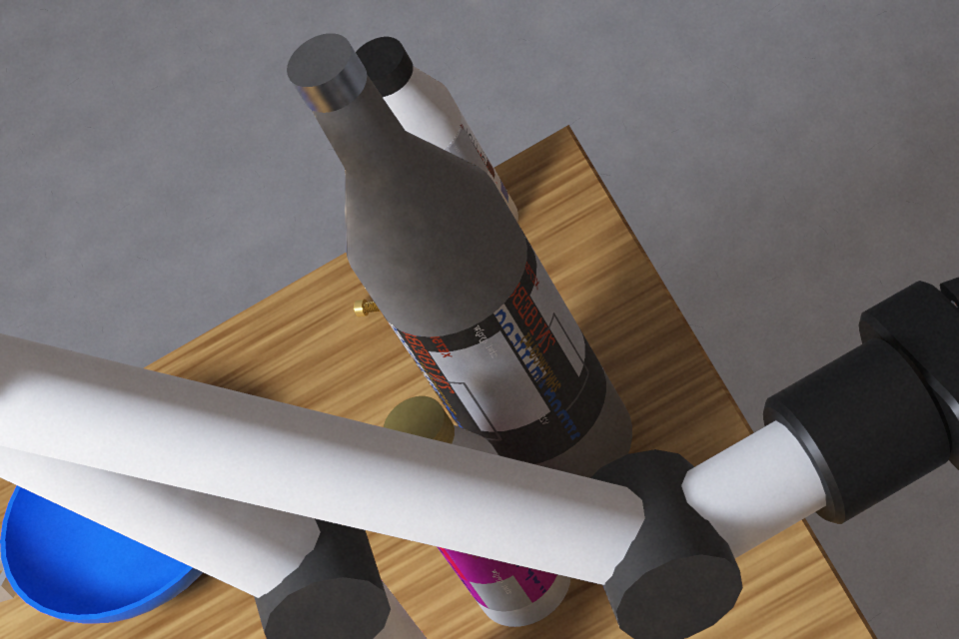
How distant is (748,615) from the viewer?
1265 millimetres

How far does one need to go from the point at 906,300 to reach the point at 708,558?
0.151 m

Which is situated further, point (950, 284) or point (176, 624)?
point (176, 624)

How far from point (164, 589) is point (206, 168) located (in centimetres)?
147.4

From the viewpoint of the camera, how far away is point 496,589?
1.284 m

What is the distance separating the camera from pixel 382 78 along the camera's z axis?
4.484 ft

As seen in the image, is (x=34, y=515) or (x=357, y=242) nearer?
(x=357, y=242)

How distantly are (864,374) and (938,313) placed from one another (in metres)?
0.048

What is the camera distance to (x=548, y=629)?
1.303 metres

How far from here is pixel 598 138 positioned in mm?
2613

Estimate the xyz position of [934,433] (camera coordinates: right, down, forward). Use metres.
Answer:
(0.189, 0.047, 1.119)

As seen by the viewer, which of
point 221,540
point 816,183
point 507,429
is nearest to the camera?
point 221,540

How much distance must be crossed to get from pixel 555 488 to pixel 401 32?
1762 millimetres

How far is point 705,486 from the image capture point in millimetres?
1114

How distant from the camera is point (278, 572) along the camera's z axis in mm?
1123

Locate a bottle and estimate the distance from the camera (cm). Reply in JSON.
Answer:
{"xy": [460, 280], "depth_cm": 121.0}

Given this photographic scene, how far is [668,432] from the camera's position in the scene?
4.417ft

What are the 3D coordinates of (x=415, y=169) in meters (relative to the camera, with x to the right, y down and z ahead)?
(-0.028, -0.066, 1.188)
